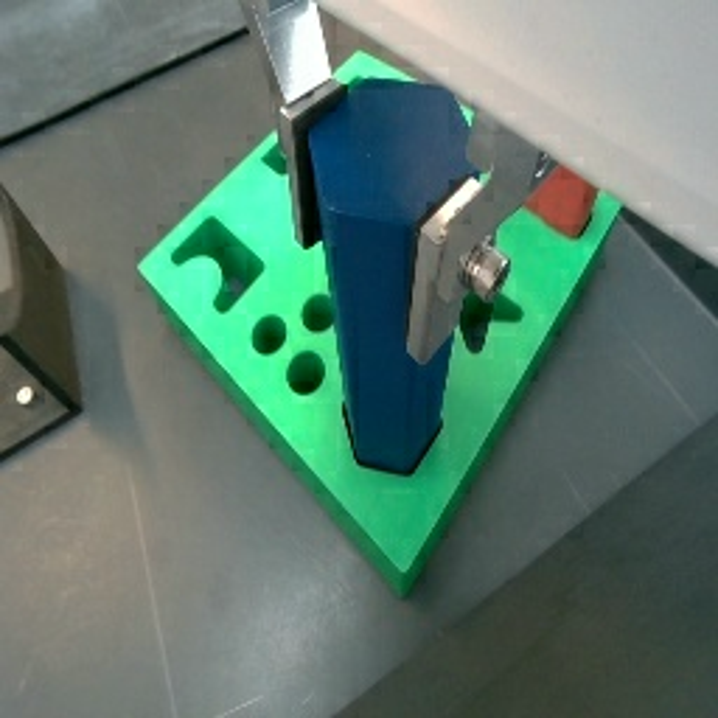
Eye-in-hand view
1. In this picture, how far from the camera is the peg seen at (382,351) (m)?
0.156
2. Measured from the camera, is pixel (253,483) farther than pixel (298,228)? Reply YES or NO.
YES
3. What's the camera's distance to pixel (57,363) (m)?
0.290
